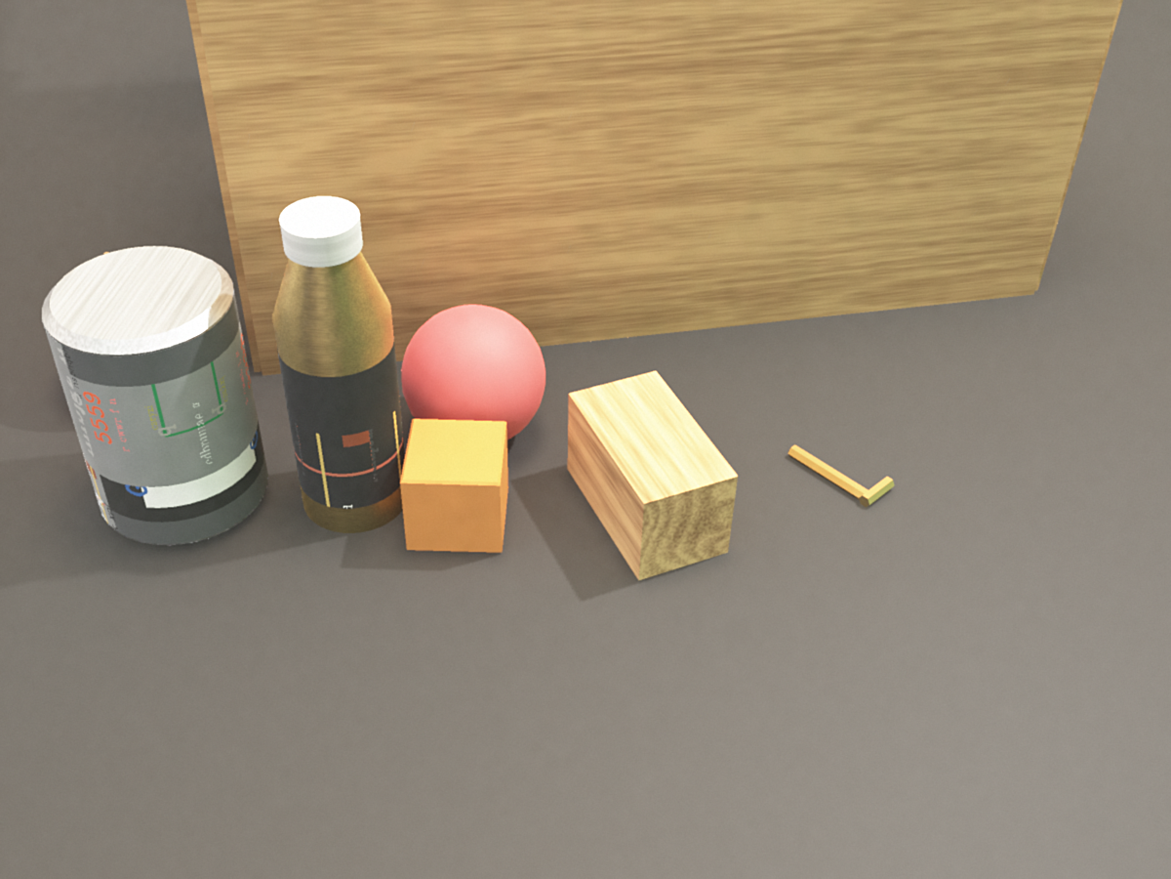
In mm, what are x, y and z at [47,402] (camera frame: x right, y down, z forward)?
(-263, -18, 636)

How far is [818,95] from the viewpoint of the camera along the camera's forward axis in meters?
0.617

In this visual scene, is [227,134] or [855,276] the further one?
[855,276]

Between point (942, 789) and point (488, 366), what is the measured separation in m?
0.255

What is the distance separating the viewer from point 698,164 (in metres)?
0.628

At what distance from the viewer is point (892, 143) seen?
2.109 feet

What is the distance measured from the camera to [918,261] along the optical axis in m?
0.694

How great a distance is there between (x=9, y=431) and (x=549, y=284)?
0.885 ft

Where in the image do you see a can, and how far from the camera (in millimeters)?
[159,392], 507 millimeters

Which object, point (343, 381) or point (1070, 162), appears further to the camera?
point (1070, 162)

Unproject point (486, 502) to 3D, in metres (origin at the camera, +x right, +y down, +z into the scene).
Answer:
(-0.041, 0.026, 0.544)

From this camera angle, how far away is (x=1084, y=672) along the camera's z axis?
0.520 metres

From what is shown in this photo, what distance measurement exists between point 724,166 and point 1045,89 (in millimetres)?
164

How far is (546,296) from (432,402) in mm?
110

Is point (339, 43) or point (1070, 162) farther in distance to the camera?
point (1070, 162)

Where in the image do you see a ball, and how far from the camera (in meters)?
[474, 368], 0.571 meters

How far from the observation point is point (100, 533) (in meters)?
0.569

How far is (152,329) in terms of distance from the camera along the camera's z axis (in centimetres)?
49.8

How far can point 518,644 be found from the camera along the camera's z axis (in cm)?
52.6
